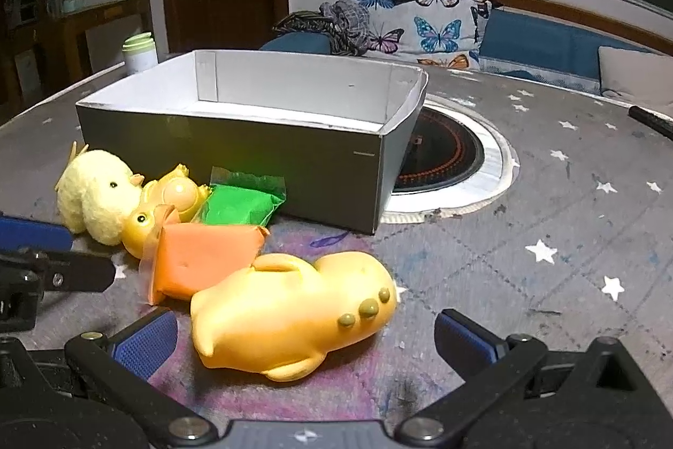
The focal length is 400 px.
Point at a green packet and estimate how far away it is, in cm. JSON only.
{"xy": [241, 199], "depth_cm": 25.6}
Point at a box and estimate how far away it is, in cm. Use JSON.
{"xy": [336, 145], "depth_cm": 23.7}
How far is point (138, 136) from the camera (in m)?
0.293
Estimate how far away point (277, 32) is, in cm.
163.0
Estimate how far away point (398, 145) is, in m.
0.269
